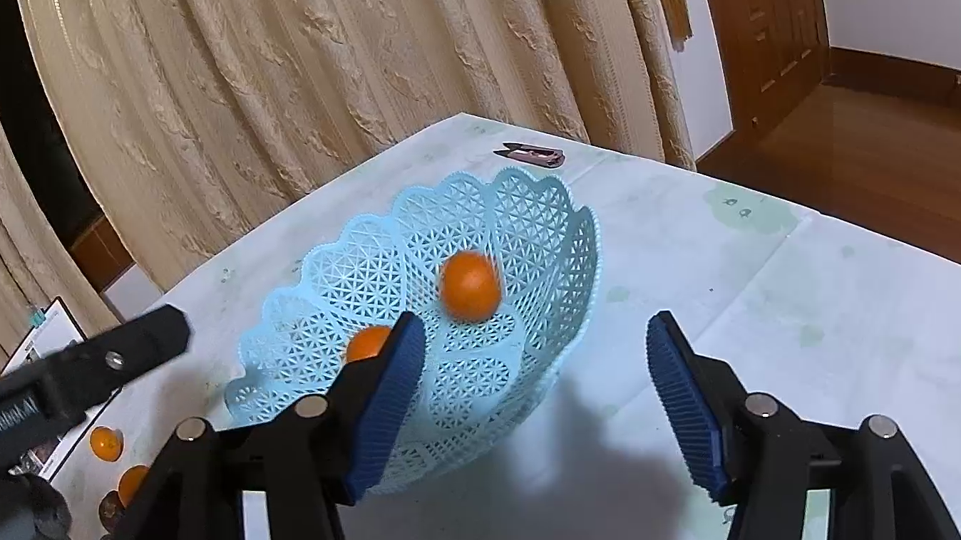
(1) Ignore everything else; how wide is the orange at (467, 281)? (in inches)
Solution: 1.3 inches
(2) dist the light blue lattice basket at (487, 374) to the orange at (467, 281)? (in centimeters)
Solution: 4.8 centimeters
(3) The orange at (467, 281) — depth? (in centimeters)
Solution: 22.1 centimeters
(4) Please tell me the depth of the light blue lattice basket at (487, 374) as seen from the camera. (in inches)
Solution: 8.1 inches
